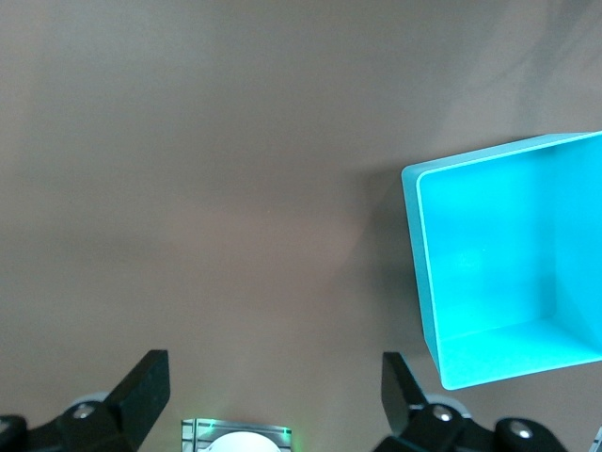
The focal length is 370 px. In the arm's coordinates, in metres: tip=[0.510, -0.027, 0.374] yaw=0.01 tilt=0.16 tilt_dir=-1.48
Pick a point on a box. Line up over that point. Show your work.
Box: pixel (425, 283)
Spot straight below the gripper: (289, 196)
Offset right in the picture ≈ 0.182 m
Offset up in the picture ≈ -0.109 m
Picture right, in the arm's axes = (cos(yaw), sin(yaw)) = (cos(0.01), sin(0.01)) = (1.000, 0.010)
Picture up, in the arm's axes = (-sin(yaw), cos(yaw)) = (-0.010, 1.000)
Move = offset right × picture right + offset up × picture up = 0.182 × (1.000, 0.010) + (-0.109) × (-0.010, 1.000) = (0.183, -0.107) m
Goal = tip + move = (0.510, -0.027) + (0.183, -0.107) = (0.693, -0.134) m
Length of the move = √(0.183² + (-0.107)²) = 0.212 m
Lined up before moving (within 0.02 m)? 0.212 ≥ 0.02, so no
